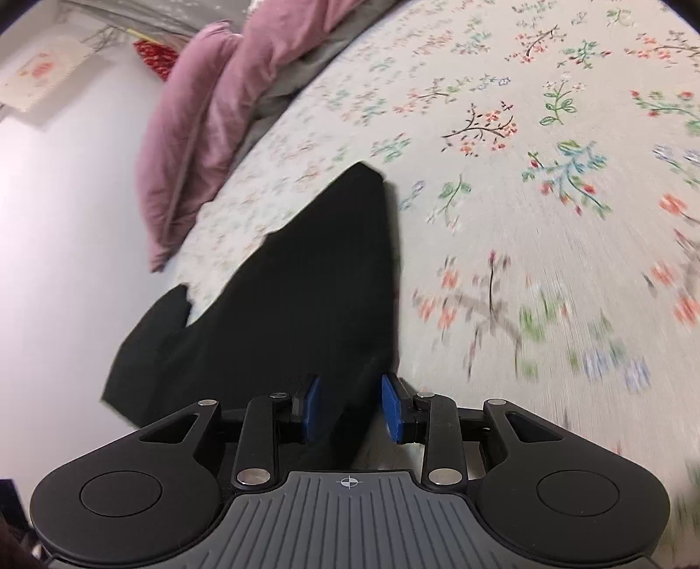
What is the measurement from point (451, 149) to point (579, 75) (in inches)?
3.96

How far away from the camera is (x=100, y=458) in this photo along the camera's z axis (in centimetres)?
4.8

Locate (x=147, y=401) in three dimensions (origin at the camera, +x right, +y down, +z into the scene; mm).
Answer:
(-372, 173, 479)

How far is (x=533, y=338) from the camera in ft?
0.374

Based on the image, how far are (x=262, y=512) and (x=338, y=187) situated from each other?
19.7 centimetres

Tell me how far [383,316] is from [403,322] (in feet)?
0.035

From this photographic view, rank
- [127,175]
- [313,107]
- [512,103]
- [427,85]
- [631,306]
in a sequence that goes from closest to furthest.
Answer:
[631,306]
[512,103]
[427,85]
[313,107]
[127,175]

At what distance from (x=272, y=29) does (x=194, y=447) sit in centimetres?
71.0

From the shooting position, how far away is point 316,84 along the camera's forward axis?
480 mm

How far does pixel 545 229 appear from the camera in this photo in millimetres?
122

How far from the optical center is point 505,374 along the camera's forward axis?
0.118 m

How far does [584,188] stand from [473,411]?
0.354ft

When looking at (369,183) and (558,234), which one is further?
(369,183)

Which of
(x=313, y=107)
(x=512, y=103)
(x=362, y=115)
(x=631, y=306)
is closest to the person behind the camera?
(x=631, y=306)

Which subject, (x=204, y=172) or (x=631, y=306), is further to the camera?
(x=204, y=172)

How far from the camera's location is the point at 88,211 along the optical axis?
3.857 ft

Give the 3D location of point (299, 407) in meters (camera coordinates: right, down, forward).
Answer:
(-0.017, 0.031, 0.093)

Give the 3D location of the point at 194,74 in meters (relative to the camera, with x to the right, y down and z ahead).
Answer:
(-0.357, -0.510, 0.524)

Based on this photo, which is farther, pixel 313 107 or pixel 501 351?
pixel 313 107

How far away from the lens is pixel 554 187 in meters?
0.123

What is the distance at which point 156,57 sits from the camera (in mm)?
1461

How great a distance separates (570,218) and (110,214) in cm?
180.5

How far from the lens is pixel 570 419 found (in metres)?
0.092
